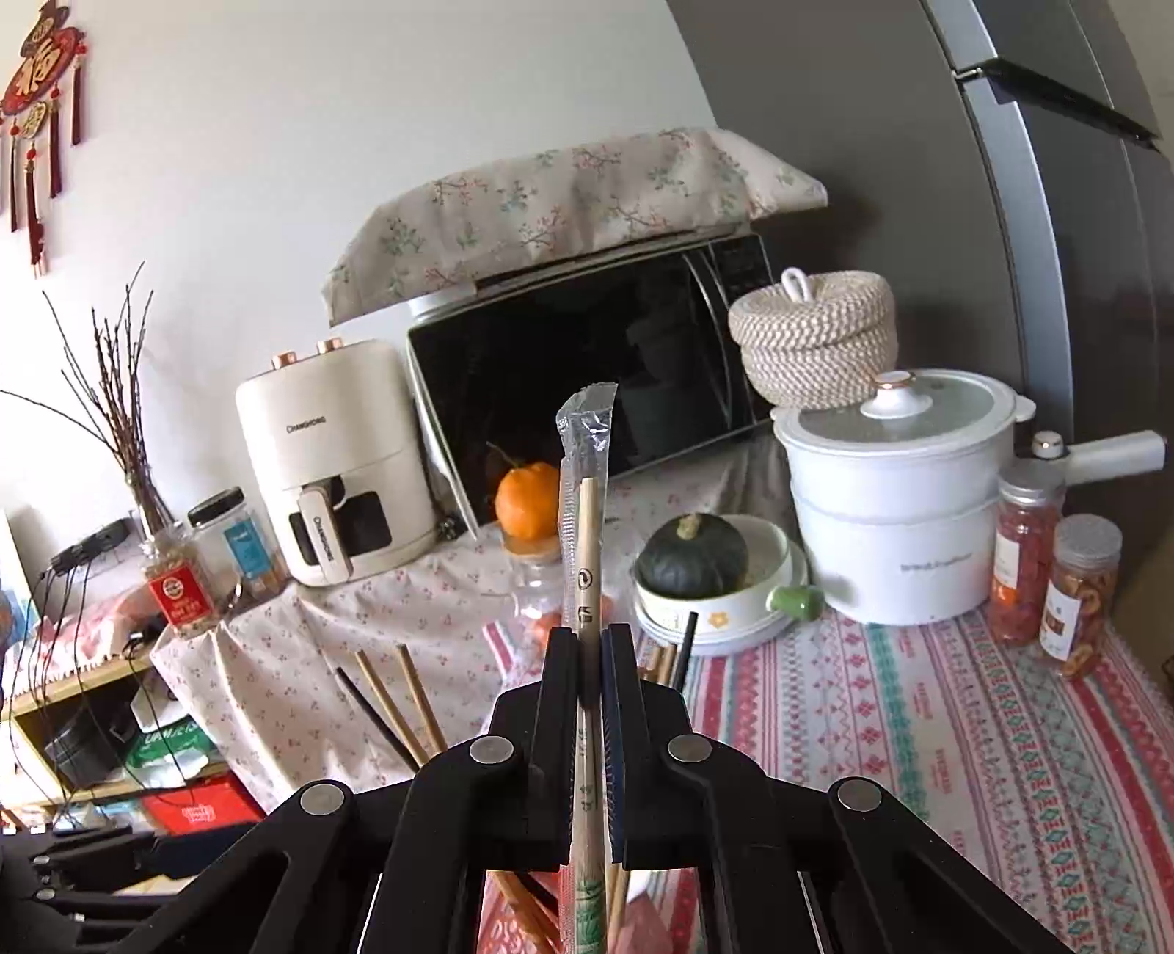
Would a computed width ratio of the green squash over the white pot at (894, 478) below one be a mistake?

no

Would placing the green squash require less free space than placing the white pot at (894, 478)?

yes

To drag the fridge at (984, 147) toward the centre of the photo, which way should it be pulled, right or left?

left

